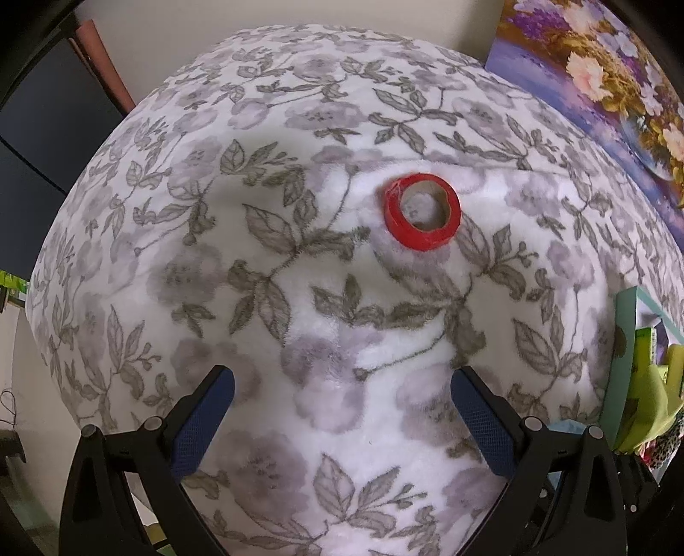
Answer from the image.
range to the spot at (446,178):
17.8 cm
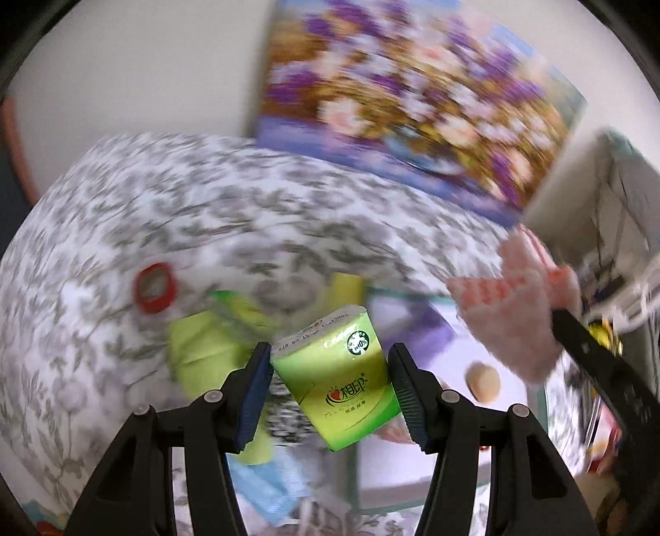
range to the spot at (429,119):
35.0 cm
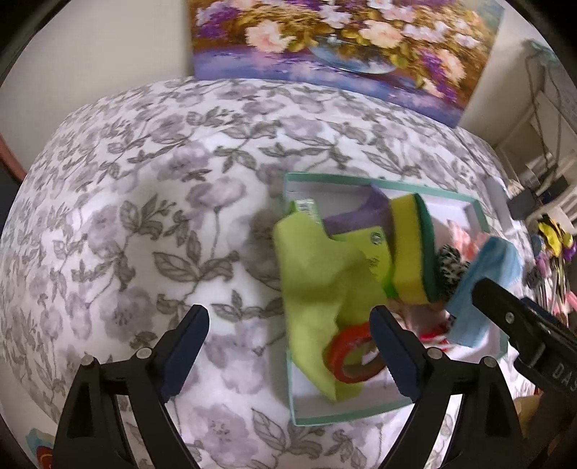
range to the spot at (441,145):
31.7 cm
